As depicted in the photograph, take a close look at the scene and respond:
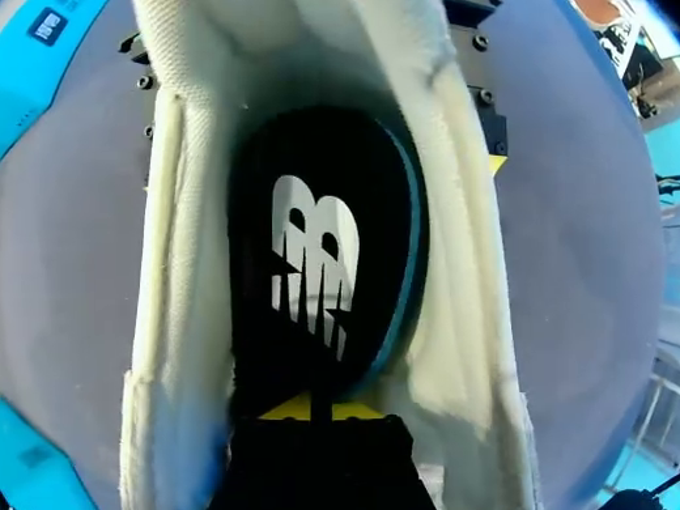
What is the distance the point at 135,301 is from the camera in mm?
132

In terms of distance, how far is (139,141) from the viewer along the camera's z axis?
135mm

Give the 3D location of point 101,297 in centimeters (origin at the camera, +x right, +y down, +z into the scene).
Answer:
(-15.9, 2.4, 13.2)

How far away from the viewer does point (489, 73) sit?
0.430 ft

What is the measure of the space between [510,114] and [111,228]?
259 mm

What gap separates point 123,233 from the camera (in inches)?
5.24

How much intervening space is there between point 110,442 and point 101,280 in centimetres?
14.3

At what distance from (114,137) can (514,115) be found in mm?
266

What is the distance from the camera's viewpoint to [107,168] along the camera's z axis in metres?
0.135

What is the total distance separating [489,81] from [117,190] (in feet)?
0.812

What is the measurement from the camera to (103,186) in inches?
5.31

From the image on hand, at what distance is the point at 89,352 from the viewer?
131mm

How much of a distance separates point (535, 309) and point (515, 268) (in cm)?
2.8

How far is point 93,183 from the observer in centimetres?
13.5

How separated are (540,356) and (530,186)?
3.89 inches

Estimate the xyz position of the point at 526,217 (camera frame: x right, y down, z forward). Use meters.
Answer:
(0.103, -0.023, 0.128)

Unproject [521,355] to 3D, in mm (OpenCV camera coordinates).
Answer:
(105, 53, 125)

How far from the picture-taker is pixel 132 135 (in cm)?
13.5
